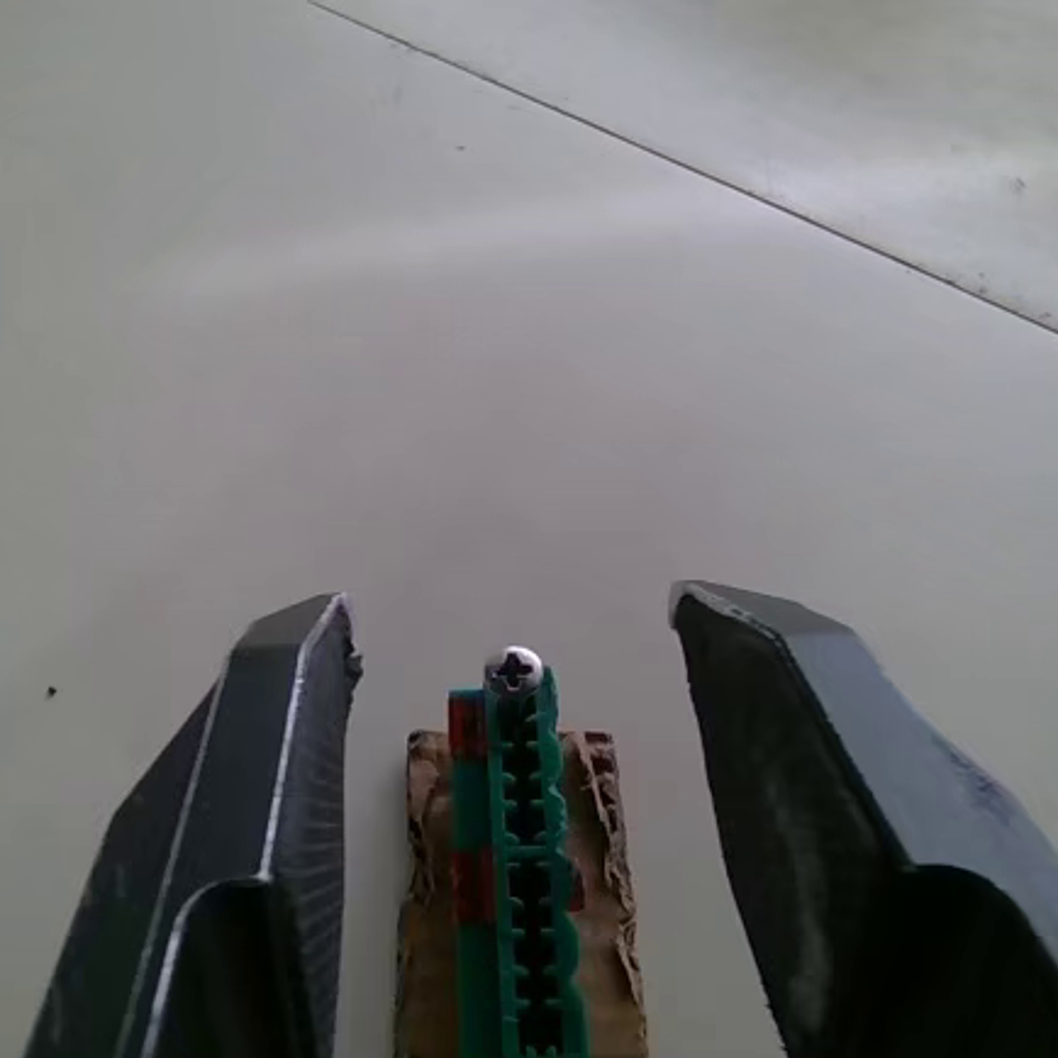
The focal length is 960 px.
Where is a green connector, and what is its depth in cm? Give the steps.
Pixel: (515, 876)
Endpoints: (455, 872), (571, 865)
Size in the image = sqrt((571 - 455)^2 + (872 - 865)^2) = 116 px
Actual size: about 1.3 cm
Distance from the camera = focal length * actual size / size in the image = 960 * 1.3 / 116 = 10.8 cm
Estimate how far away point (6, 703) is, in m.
0.132
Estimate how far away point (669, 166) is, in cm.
19.2
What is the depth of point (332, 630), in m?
0.095
